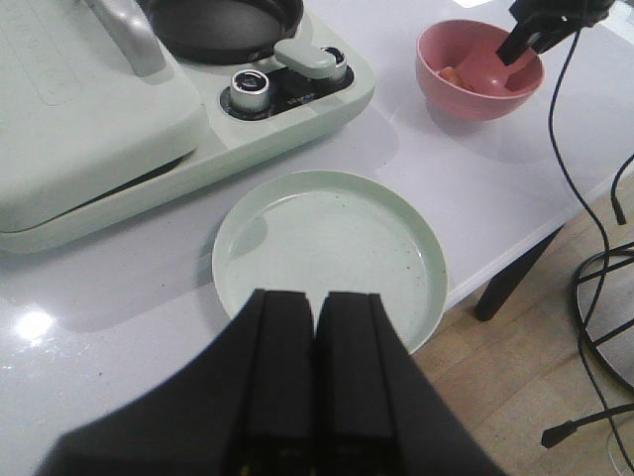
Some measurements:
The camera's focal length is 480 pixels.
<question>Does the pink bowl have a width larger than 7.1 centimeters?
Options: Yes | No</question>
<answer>Yes</answer>
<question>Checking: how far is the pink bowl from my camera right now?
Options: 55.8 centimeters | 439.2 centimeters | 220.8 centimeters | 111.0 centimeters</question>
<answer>55.8 centimeters</answer>
